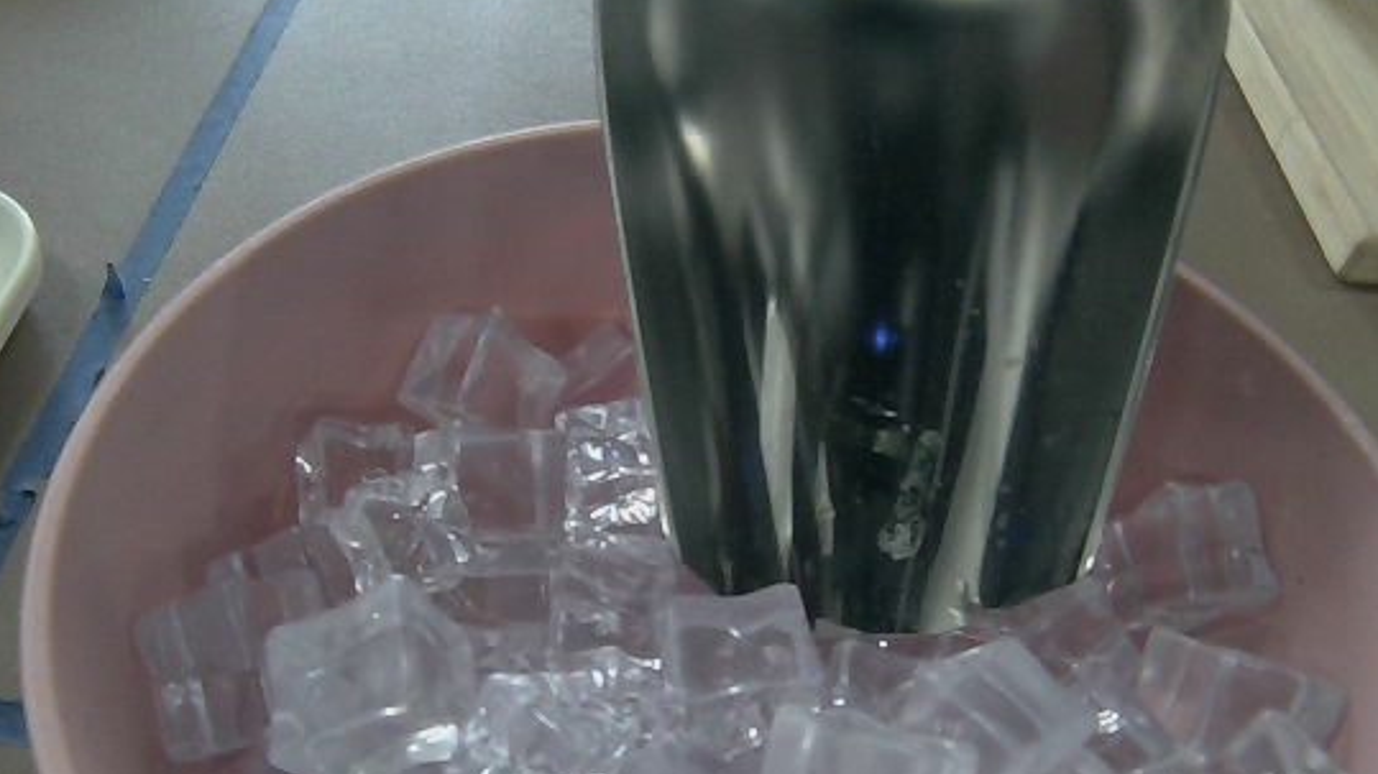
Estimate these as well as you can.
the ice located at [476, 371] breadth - 3.0 cm.
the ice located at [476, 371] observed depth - 22.7 cm.
